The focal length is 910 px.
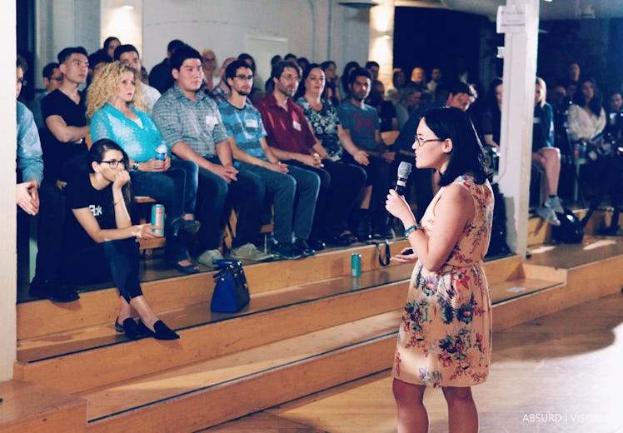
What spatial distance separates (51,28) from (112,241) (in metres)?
4.72

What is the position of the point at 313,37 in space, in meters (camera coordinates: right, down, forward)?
(0.02, -2.11, 10.74)

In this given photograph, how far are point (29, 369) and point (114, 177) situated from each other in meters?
0.97

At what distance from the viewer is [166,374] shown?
3852 millimetres

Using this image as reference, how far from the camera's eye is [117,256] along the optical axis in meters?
3.92

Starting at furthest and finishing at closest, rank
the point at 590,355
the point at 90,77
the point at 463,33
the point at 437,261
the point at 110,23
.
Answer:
1. the point at 463,33
2. the point at 110,23
3. the point at 90,77
4. the point at 590,355
5. the point at 437,261

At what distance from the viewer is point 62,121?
464 centimetres

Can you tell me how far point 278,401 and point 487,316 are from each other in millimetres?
1510

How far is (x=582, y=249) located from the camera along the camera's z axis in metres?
7.21

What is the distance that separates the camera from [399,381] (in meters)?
2.78

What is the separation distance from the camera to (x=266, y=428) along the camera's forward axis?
3.73 m

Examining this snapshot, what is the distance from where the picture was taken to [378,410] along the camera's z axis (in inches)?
157

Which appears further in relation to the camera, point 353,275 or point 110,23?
point 110,23

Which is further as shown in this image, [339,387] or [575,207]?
[575,207]

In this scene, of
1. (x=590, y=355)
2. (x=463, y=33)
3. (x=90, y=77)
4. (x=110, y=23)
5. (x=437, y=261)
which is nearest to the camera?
(x=437, y=261)

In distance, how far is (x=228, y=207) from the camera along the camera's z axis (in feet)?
17.9

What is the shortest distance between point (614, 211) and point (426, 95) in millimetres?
2283

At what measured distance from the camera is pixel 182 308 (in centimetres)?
447

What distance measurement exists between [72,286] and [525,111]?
12.5ft

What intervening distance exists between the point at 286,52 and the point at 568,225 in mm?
4317

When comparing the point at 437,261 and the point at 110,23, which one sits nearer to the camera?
the point at 437,261

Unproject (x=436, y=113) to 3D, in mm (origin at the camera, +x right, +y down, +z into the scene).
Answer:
(380, -312, 2768)

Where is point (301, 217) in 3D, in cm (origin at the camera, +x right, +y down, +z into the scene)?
(-6, 1, 538)
